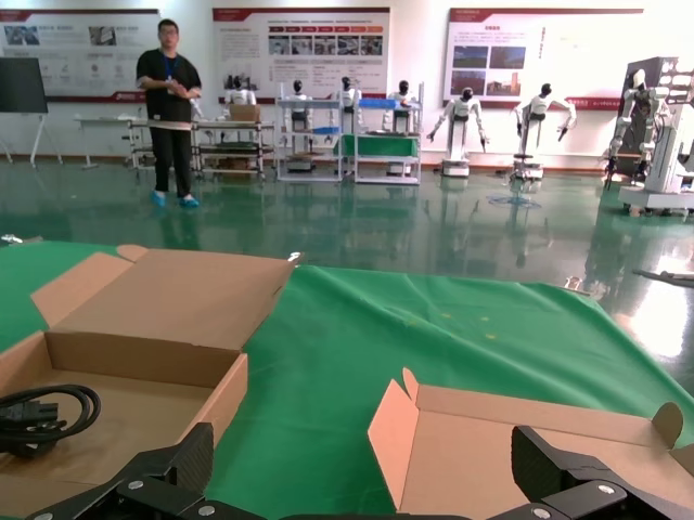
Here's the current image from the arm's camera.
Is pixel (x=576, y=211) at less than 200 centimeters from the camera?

no

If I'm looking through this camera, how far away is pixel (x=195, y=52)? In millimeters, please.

It's 5714 millimeters away.

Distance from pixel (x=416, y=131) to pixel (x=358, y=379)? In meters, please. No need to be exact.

Roughly 5.19 meters.

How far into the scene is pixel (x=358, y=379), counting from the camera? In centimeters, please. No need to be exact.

The camera is 51 centimeters from pixel (x=358, y=379).

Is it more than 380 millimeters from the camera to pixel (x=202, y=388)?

yes

